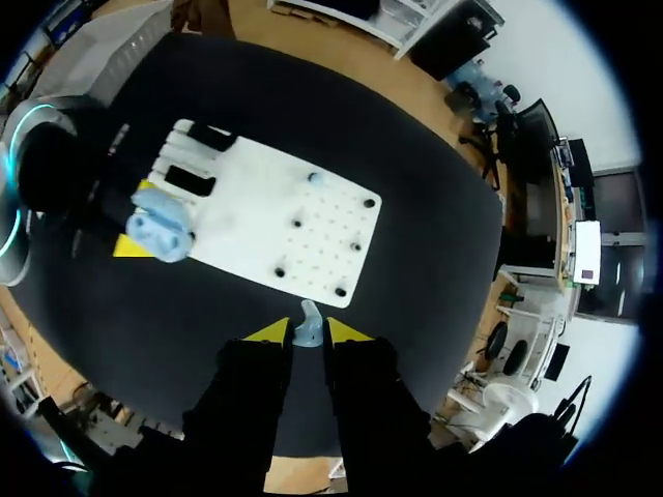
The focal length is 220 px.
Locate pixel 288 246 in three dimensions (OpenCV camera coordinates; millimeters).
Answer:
(-34, 6, 258)

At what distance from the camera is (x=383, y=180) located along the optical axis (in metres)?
0.30

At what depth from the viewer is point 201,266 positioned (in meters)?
0.23

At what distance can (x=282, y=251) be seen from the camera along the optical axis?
0.839 feet

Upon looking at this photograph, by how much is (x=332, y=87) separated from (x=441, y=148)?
229 millimetres

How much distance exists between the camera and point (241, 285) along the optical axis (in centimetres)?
24.8

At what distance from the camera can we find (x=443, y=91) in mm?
1361

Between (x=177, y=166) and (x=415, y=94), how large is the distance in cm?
173.3

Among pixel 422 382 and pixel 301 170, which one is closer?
pixel 301 170

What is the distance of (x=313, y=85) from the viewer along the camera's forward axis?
27.2cm

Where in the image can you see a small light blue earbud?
(310, 332)

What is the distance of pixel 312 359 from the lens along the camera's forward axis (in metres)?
0.27

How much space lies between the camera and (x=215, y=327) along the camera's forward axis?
0.783 feet

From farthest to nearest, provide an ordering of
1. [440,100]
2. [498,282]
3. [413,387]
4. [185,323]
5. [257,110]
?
[498,282], [440,100], [413,387], [257,110], [185,323]

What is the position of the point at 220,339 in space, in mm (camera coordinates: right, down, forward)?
(-123, 124, 240)

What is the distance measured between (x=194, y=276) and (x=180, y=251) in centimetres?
12.4

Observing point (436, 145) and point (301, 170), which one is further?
point (436, 145)

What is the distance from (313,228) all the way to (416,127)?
26.6 cm
